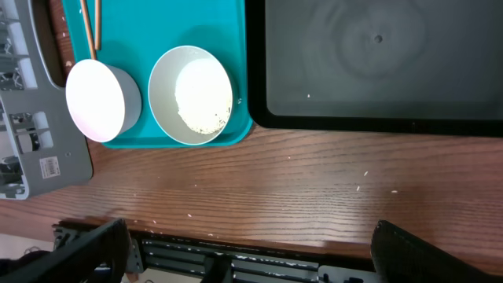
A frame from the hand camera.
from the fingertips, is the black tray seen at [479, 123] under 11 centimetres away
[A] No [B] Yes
A

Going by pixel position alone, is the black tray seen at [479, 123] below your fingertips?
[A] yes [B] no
B

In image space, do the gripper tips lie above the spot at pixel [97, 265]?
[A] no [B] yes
B

